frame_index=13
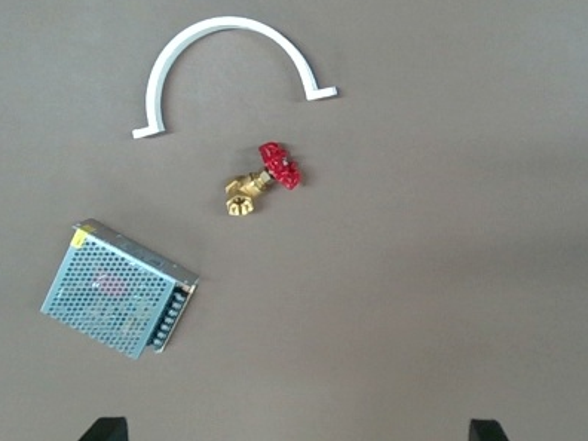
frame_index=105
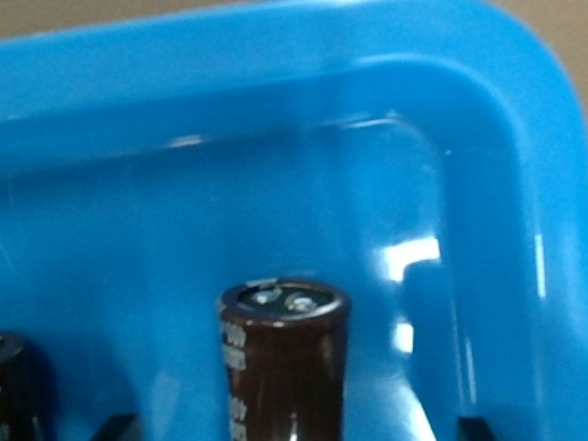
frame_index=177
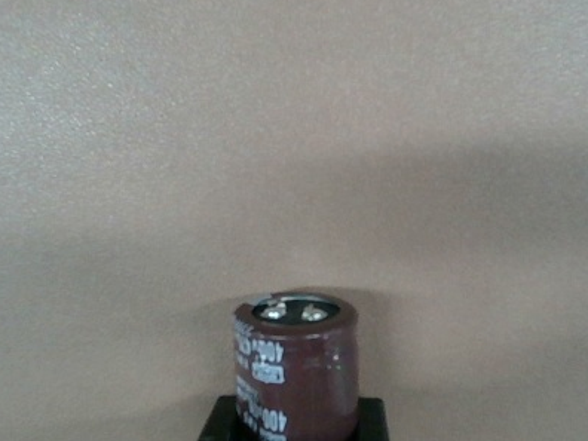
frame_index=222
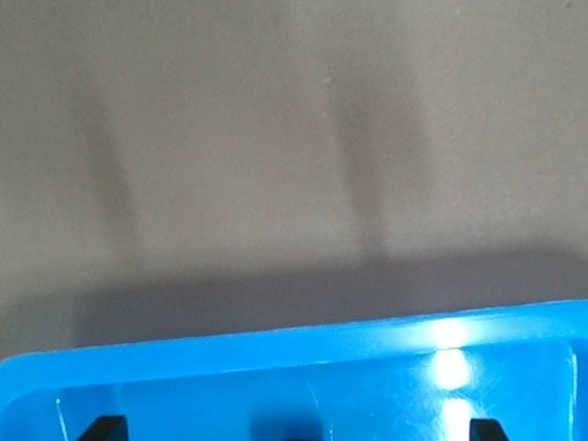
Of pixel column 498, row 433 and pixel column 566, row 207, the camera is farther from pixel column 566, row 207.
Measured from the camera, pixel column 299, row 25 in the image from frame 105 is ten centimetres away.
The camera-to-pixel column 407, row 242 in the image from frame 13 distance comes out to fifty-nine centimetres.
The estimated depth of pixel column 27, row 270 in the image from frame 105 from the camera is fifteen centimetres.
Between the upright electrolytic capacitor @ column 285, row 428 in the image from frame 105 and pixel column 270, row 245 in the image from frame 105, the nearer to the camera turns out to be the upright electrolytic capacitor @ column 285, row 428 in the image from frame 105.
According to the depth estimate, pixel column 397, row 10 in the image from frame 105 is ten centimetres from the camera.
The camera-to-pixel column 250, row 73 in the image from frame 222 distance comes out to twenty-one centimetres.
